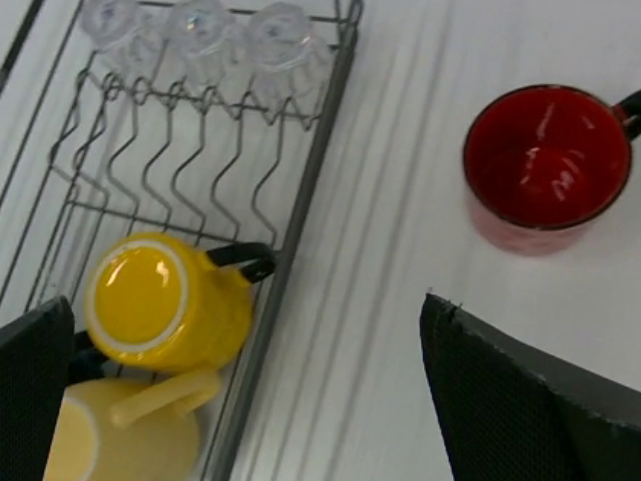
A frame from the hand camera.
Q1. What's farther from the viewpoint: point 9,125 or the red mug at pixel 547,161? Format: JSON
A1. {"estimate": "point 9,125"}

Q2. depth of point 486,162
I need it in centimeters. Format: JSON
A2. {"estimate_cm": 40.7}

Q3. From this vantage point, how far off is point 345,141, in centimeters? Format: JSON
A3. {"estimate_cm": 47.0}

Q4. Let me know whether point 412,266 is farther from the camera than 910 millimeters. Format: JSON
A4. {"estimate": false}

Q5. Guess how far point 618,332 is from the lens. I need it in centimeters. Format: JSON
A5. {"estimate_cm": 39.8}

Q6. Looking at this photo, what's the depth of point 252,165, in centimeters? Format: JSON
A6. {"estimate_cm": 47.9}

